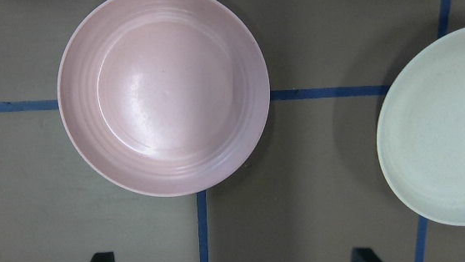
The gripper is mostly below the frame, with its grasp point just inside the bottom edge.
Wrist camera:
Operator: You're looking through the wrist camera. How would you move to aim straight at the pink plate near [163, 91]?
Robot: Roughly 0.049 m to the left and 0.062 m up.
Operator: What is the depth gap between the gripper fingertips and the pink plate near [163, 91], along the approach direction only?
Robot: Still 0.227 m.
